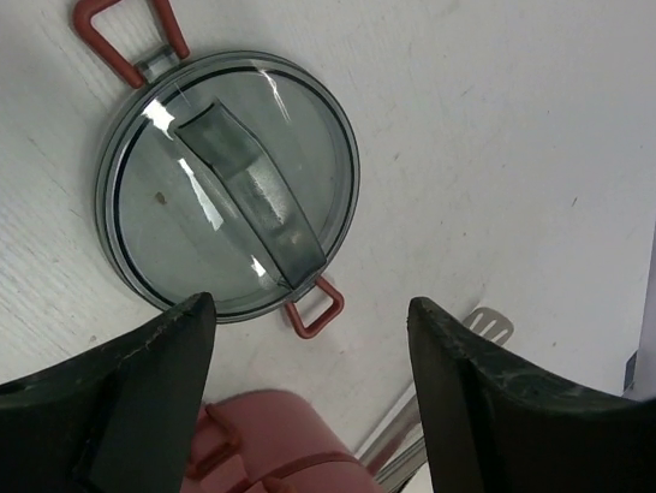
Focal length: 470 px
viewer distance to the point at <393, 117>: 0.295 m
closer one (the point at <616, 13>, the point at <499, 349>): the point at <499, 349>
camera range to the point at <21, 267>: 0.205 m
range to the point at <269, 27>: 0.228 m
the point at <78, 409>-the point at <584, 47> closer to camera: the point at <78, 409>
